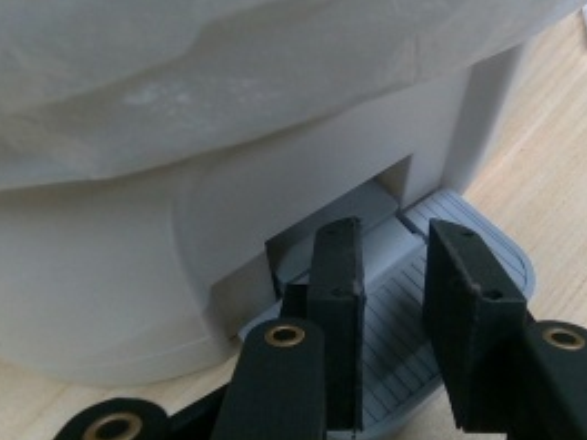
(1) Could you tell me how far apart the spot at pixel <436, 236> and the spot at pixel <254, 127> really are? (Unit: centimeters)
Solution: Somewhere around 5 cm.
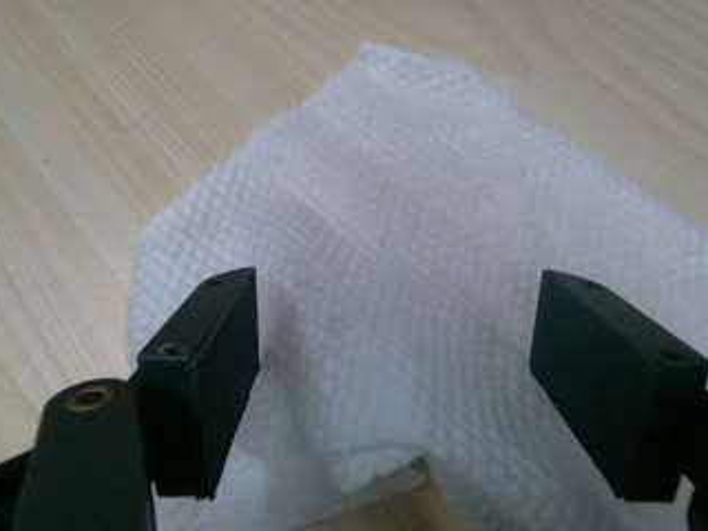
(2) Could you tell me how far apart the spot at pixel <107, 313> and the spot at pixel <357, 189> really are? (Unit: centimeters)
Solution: Somewhere around 7 cm.
